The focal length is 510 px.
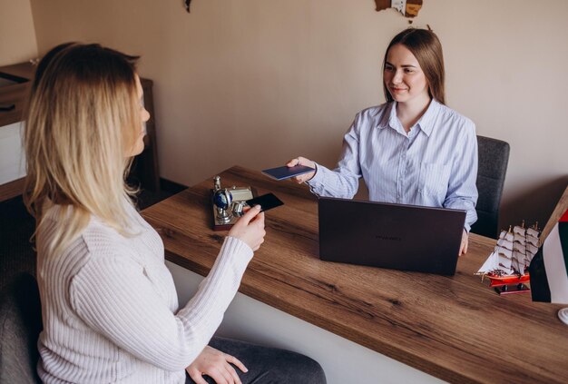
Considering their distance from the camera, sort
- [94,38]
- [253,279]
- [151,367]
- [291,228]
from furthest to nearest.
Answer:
[94,38]
[291,228]
[253,279]
[151,367]

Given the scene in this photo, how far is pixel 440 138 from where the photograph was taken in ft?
5.80

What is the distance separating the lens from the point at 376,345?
1.13m

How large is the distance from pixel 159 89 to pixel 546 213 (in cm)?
229

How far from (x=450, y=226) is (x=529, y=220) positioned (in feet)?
4.02

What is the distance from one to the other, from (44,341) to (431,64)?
1.40 meters

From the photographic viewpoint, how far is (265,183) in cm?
185

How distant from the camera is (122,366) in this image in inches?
41.7

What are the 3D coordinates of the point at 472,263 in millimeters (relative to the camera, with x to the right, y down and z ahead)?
(511, 195, 1390)

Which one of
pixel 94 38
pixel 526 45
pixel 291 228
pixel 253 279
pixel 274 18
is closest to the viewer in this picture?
pixel 253 279

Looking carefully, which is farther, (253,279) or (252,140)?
(252,140)

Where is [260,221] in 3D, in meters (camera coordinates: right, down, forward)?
(-0.06, 0.07, 1.26)

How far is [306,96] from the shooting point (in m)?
2.63

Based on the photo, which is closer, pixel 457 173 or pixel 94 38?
pixel 457 173

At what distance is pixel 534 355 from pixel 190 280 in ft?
3.06

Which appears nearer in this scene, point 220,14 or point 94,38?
point 220,14

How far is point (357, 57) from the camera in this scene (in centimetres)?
239

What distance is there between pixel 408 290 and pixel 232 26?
1.94 m

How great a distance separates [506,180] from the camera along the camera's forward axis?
2.22 m

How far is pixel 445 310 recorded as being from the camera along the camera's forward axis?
1.20 m

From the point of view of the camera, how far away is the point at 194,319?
107 centimetres

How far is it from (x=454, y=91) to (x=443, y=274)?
1.14 metres

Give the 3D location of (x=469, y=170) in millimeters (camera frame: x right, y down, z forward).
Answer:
(637, -75, 1756)
